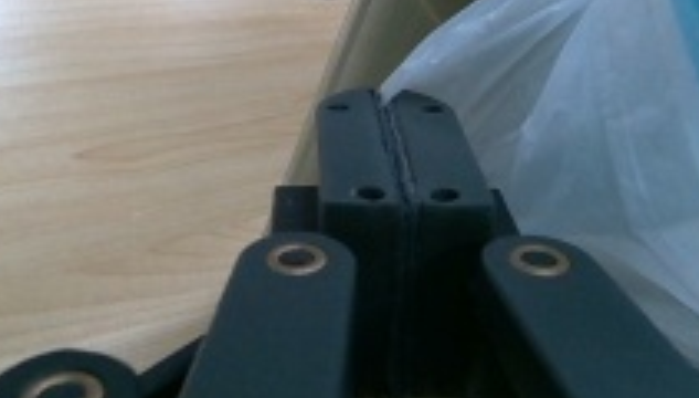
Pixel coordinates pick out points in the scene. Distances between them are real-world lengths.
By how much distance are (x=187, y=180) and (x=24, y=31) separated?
0.372 ft

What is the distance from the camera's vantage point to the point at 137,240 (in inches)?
11.12

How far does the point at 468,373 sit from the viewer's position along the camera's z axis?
0.09 metres

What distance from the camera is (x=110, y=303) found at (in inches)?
10.19

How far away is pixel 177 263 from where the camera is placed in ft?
0.93

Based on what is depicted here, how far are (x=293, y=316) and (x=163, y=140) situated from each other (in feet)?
0.89

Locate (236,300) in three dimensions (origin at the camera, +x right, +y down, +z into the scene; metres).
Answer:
(-0.011, 0.010, 0.071)

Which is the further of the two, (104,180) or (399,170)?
(104,180)

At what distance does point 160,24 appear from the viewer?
0.39 meters

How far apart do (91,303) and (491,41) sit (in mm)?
189

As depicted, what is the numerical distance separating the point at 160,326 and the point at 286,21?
24.2 centimetres

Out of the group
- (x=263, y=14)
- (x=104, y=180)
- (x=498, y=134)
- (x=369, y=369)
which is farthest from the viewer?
(x=263, y=14)

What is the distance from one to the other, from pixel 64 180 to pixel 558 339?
0.848 feet

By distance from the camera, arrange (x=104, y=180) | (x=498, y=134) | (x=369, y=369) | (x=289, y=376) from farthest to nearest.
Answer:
(x=104, y=180), (x=498, y=134), (x=369, y=369), (x=289, y=376)

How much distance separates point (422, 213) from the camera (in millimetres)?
86

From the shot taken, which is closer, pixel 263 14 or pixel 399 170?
pixel 399 170

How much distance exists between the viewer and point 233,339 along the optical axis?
65mm

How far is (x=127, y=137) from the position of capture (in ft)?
1.04

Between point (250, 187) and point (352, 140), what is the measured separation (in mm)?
232

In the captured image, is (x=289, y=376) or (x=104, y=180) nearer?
(x=289, y=376)

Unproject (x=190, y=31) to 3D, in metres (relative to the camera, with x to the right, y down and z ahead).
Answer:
(-0.088, -0.093, 0.393)

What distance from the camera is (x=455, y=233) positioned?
8.7 cm

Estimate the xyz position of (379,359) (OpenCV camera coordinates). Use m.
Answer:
(0.004, 0.020, 0.092)
